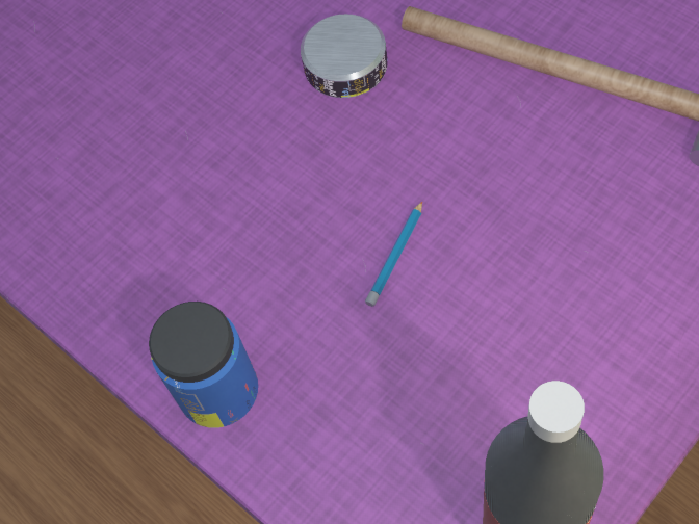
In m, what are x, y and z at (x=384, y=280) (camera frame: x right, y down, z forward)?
(0.031, 0.016, 0.971)

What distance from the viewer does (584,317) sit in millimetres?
943

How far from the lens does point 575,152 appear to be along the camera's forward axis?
1.025 meters

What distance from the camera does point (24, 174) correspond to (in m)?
1.075

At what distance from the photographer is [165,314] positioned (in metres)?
0.856

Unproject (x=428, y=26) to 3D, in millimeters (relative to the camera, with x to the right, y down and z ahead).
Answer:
(79, -237, 1087)

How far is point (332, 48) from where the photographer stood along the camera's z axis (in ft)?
3.505

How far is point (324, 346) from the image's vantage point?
954mm

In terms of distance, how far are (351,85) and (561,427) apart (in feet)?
1.817

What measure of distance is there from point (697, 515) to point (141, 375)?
1.079 meters

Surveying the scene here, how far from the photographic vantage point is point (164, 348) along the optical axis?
841mm

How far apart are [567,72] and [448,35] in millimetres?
125

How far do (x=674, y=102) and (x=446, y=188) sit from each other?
0.757 feet

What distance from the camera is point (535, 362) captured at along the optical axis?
0.928m

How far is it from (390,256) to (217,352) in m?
0.214

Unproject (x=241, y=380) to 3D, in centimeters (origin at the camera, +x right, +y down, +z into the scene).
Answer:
(-8.7, 9.6, 88.1)

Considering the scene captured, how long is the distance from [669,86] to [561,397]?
1.721 feet

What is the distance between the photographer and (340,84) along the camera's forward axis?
1.058 m
